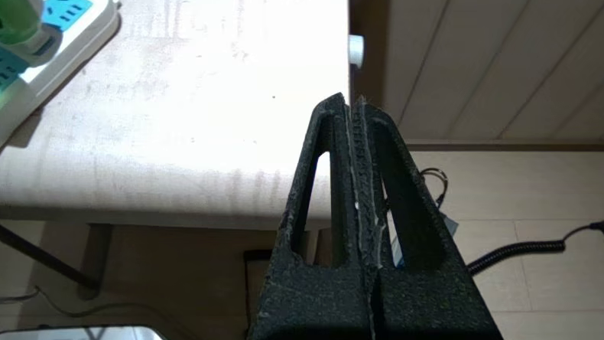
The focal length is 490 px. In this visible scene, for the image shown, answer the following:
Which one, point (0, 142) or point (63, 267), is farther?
point (63, 267)

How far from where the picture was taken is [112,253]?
3.904 ft

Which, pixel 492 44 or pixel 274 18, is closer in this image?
pixel 274 18

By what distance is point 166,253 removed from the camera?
1.19 metres

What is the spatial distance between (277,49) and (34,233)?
99.7cm

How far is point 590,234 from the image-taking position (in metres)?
1.24

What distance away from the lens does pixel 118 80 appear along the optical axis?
1.275ft

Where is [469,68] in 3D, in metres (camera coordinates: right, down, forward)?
(0.303, -0.183, 0.877)

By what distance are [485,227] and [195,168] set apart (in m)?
1.05

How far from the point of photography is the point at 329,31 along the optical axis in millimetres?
403

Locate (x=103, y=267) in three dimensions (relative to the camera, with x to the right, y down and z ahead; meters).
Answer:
(-0.459, 0.224, 1.167)

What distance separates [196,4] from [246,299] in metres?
0.81

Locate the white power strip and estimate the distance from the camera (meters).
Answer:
[11,80], 0.352 meters

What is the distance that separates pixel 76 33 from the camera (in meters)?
0.37

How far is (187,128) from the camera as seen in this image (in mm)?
372

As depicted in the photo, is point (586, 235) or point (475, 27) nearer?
point (475, 27)

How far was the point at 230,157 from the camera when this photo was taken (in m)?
0.36

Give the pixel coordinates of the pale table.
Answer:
[183,109]
